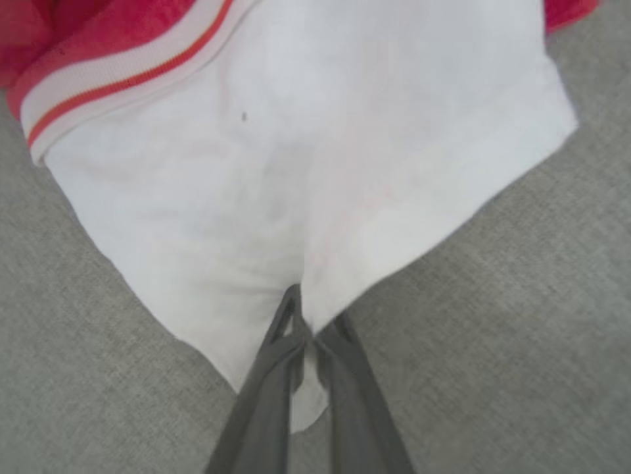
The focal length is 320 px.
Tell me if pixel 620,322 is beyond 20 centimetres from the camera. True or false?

false

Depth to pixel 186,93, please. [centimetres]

That's 9.5 centimetres.

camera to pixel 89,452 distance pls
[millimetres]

Close to 103 millimetres.

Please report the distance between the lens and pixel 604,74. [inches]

Close to 3.9 inches.

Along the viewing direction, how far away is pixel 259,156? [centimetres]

About 9.1 centimetres from the camera.

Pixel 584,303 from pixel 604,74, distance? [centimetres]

About 7.1 centimetres apart.

